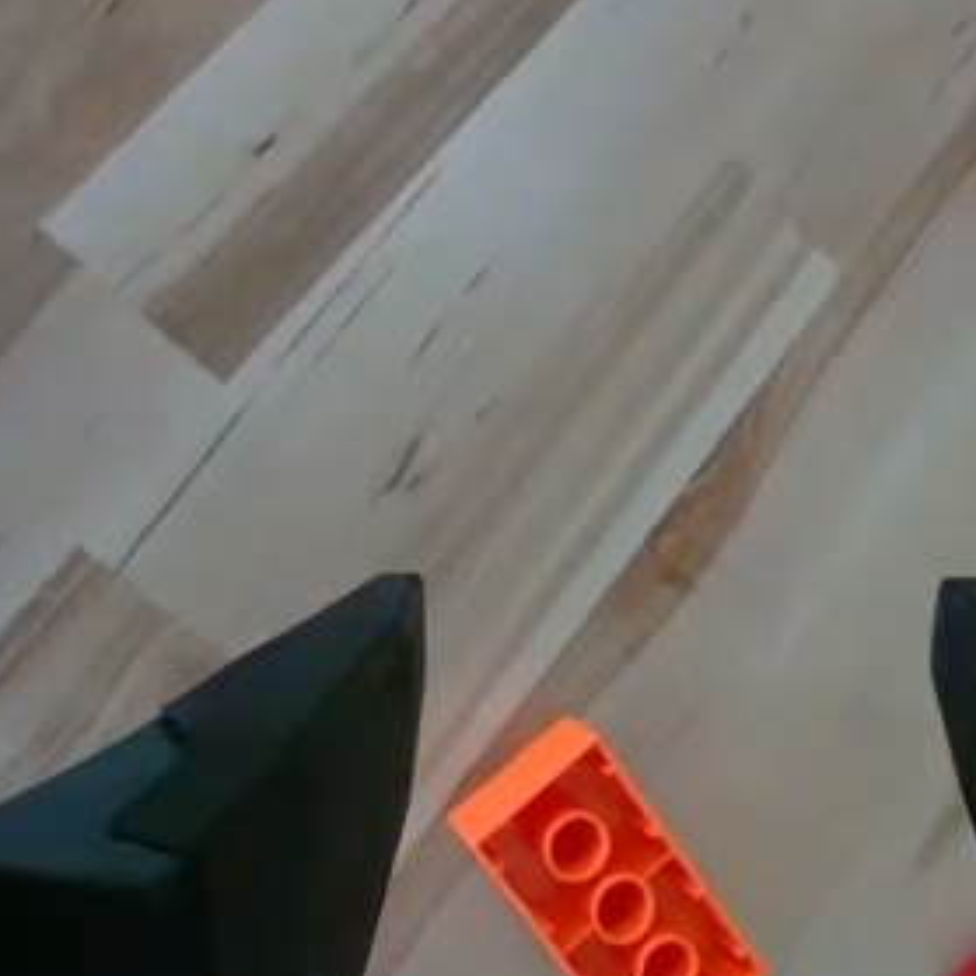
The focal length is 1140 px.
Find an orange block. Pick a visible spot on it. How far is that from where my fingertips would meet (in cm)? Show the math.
Where the fingertips would meet: at (699, 636), depth ≈ 11.0 cm
Orange block: at (561, 827), depth ≈ 21.7 cm
Ahead = object depth − fingertip depth = 21.7 − 11.0 = 10.7 cm
Right of the fingertips ≈ -1.6 cm
Down from the fingertips ≈ 5.6 cm
Straight-line distance = √(ahead² + right² + down²) = √(10.7² + (-1.6)² + 5.6²) = 12.2 cm
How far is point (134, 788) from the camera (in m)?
0.07
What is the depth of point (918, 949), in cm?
26.9
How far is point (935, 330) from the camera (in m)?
0.28
